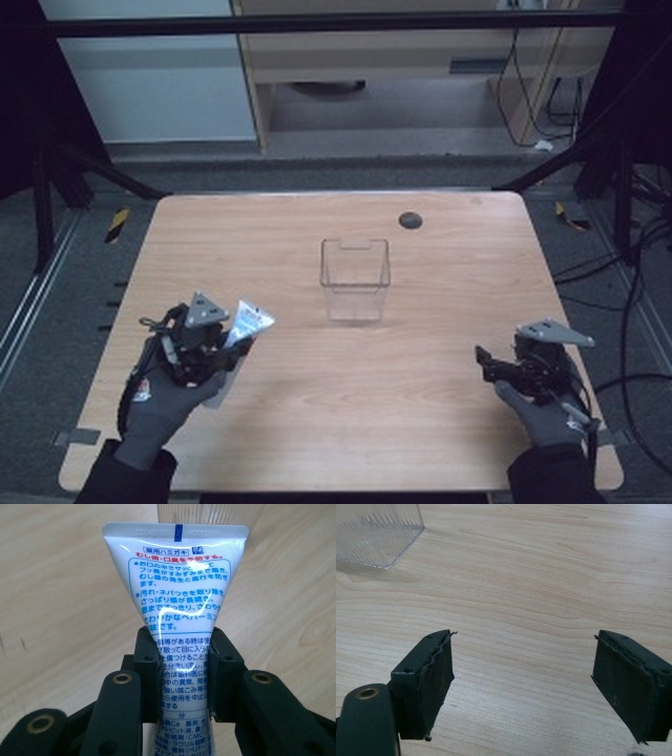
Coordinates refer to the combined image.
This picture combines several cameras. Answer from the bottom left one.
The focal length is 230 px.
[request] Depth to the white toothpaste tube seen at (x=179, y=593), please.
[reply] 9.3 centimetres.
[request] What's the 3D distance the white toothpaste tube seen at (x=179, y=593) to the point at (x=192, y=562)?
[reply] 1.5 centimetres.
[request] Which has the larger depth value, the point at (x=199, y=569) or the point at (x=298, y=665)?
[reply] The point at (x=298, y=665).
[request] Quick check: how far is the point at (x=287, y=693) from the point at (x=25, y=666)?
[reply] 24.0 centimetres.
